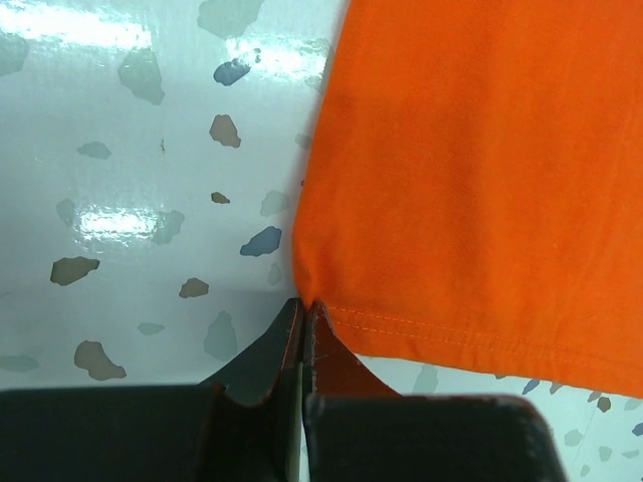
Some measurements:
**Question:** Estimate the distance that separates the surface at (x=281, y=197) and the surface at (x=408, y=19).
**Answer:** 2.8 inches.

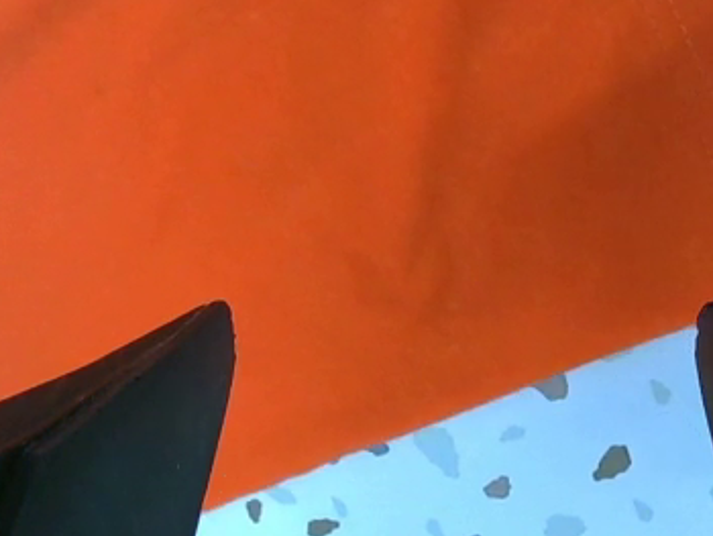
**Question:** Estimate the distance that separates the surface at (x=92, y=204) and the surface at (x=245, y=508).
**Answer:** 4.6 inches.

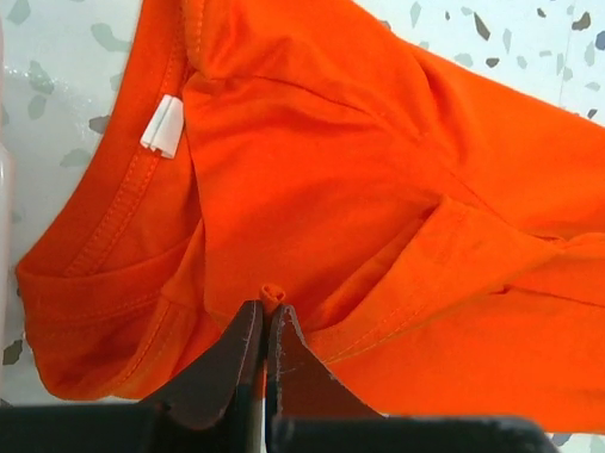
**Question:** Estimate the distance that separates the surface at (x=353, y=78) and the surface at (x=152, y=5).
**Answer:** 4.1 inches.

